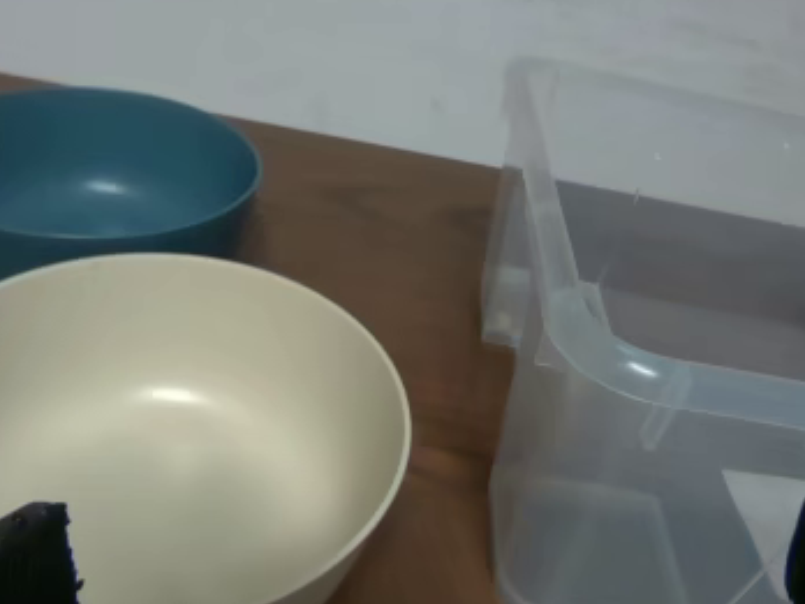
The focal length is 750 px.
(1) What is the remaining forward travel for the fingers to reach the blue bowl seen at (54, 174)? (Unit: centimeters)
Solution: 34.1 centimeters
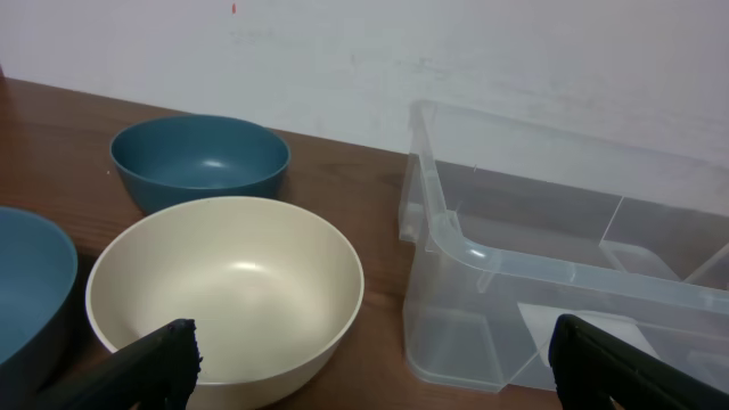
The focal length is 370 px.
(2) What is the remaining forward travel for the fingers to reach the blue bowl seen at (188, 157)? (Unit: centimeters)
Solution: 34.1 centimeters
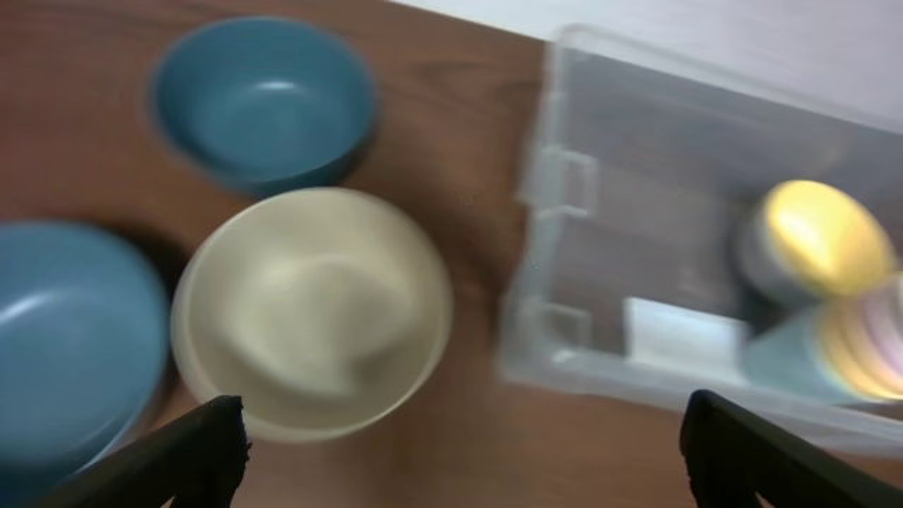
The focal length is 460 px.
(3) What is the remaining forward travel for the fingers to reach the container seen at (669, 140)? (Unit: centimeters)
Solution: 38.1 centimeters
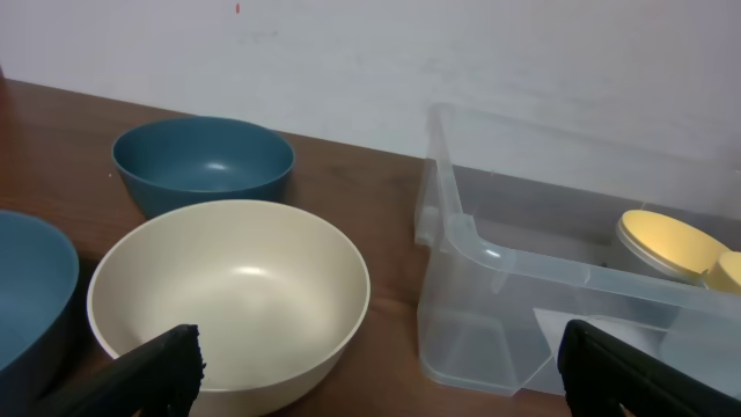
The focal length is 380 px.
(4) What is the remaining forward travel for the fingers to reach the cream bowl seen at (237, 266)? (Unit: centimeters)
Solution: 19.2 centimeters
